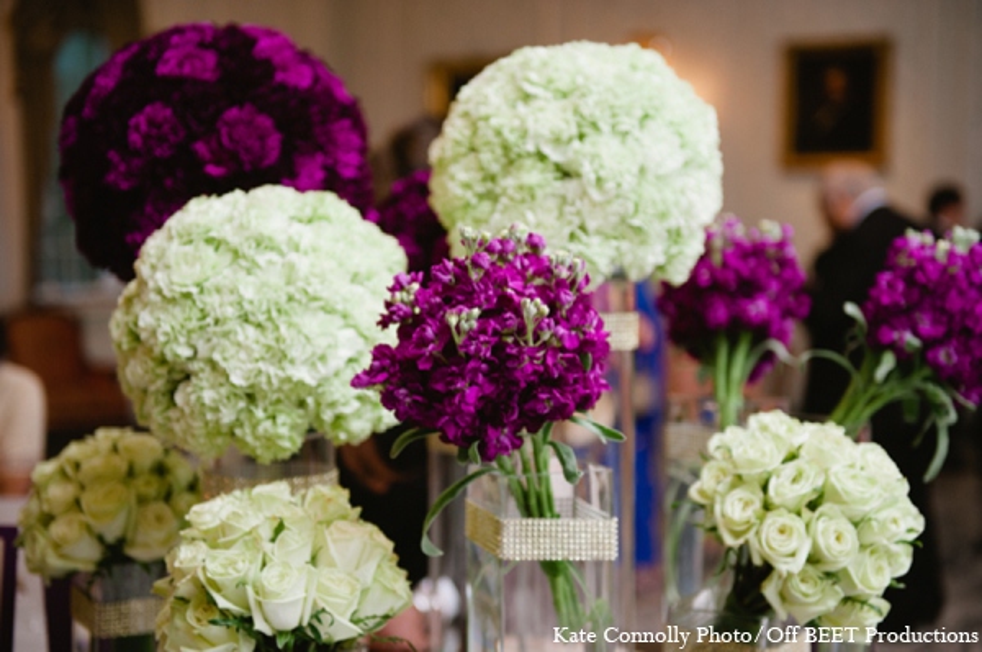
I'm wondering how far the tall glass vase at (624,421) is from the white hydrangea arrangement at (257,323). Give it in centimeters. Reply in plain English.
I'd say 44 centimetres.
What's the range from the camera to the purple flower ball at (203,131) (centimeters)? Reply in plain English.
The camera is 151 centimetres from the purple flower ball at (203,131).
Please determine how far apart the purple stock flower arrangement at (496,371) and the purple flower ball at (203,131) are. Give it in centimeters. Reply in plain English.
approx 42 centimetres
